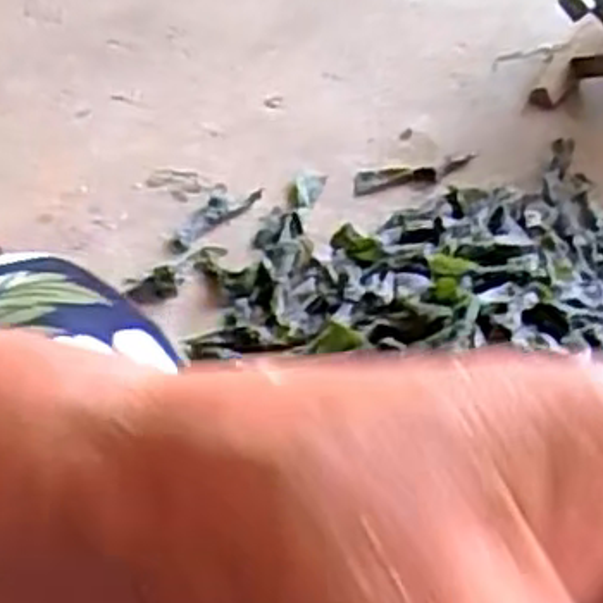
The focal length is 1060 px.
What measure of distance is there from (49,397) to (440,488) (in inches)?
2.61

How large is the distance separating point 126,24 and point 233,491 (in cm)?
102.3

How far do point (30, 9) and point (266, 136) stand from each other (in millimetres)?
302

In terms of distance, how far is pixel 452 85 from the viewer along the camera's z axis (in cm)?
109.8

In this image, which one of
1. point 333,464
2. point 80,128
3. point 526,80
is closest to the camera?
point 333,464

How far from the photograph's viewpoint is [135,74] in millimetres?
1120

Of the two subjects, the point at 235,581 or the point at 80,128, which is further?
the point at 80,128

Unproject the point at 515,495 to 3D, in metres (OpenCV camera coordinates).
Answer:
(0.029, 0.026, 0.140)

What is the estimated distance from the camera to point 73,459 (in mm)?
165

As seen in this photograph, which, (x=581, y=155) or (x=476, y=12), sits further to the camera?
(x=476, y=12)

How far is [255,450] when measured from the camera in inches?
5.78

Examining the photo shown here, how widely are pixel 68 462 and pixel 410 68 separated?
99.0 centimetres

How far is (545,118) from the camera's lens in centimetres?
104.1

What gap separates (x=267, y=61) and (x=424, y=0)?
0.684 feet

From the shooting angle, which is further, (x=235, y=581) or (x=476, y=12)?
(x=476, y=12)

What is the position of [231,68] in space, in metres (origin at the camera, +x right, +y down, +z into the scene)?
(-0.076, -0.255, 1.163)

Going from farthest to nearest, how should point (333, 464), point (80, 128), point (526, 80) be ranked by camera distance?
point (526, 80), point (80, 128), point (333, 464)

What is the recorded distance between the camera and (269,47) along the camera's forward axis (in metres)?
1.139

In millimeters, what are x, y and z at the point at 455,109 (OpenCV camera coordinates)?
(154, -192, 1051)

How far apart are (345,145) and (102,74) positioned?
27.3 centimetres

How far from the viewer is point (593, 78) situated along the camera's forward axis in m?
1.057

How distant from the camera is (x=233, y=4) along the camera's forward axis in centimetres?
116.4

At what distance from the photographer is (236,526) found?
0.145m
